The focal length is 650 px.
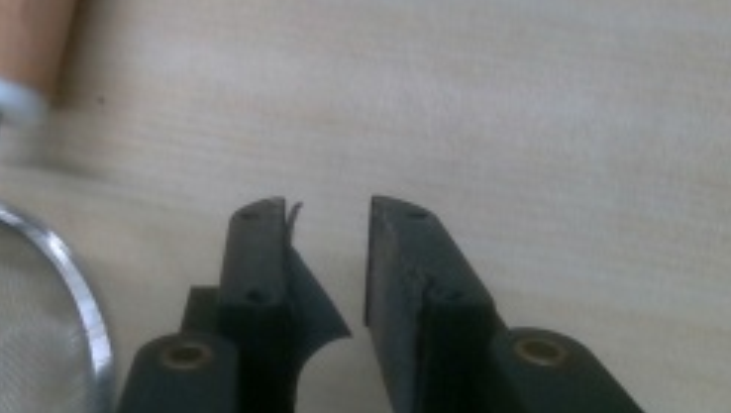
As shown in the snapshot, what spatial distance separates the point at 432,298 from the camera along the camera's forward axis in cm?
7.7

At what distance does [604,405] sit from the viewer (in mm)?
66

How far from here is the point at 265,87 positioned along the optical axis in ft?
0.45

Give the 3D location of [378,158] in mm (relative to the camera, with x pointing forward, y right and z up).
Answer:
(137, 2, 10)

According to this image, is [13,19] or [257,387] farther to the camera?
[13,19]

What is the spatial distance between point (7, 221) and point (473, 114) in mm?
101

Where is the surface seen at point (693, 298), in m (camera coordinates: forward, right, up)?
(0.136, 0.063, -0.018)

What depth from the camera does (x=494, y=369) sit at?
73mm

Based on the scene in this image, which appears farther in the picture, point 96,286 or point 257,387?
point 96,286

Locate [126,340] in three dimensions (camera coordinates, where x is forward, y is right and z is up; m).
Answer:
(0.133, -0.051, -0.029)

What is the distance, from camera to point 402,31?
13.9 cm

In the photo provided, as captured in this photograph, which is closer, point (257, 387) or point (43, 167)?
point (257, 387)

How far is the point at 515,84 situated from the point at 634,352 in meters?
0.06

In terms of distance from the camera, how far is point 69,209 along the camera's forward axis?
0.445ft

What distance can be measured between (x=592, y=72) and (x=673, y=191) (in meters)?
0.03

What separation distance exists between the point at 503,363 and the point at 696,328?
8.0 cm

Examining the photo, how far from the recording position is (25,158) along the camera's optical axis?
136mm

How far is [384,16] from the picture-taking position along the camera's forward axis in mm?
139

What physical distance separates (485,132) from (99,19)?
0.09 metres

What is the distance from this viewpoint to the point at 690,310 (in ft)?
0.45

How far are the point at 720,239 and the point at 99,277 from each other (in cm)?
12.7
